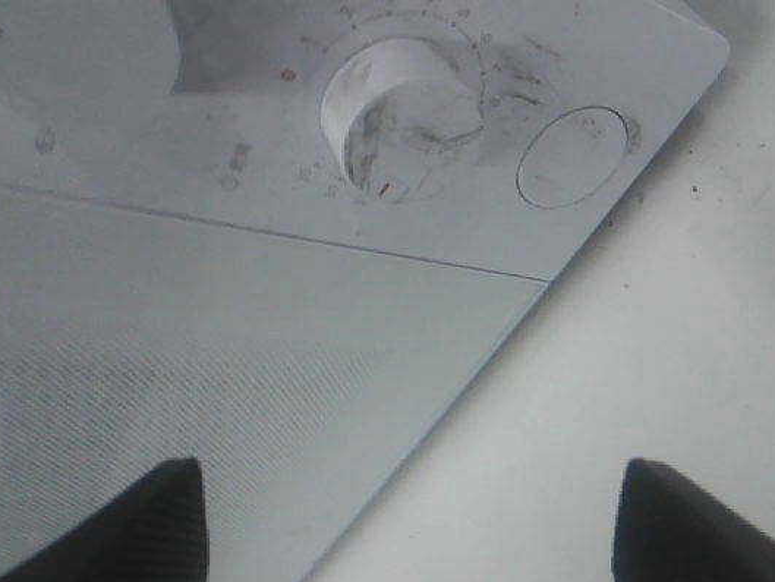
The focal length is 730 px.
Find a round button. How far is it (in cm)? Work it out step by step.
Pixel: (573, 154)
Edges: (528, 201), (616, 113)
Apparent size = sqrt((616 - 528)^2 + (201 - 113)^2) = 124 px
Real size ≈ 3.5 cm
Distance = focal length * real size / apparent size = 730 * 3.5 / 124 = 20.6 cm
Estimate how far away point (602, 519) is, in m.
0.254
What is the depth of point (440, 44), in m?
0.174
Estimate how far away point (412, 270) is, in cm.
23.0
